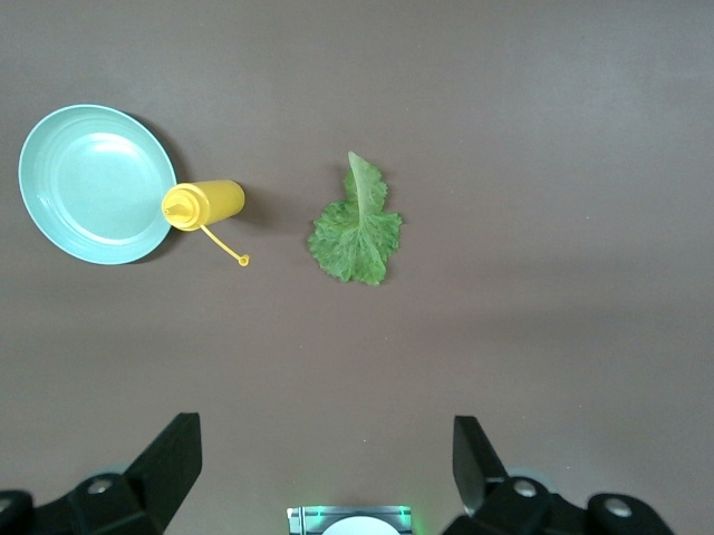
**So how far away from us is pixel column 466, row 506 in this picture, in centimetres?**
12.9 cm.

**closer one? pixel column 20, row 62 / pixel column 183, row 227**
The closer one is pixel column 183, row 227.

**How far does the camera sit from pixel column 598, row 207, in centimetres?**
Its depth is about 56.4 cm.

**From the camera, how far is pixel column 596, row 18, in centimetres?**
The depth is 51.0 cm.

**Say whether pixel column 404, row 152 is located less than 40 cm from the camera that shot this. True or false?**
false

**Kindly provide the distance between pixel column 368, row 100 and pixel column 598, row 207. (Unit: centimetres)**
That's roughly 33.0 cm.

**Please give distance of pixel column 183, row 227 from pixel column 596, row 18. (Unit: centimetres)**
That's roughly 53.2 cm.

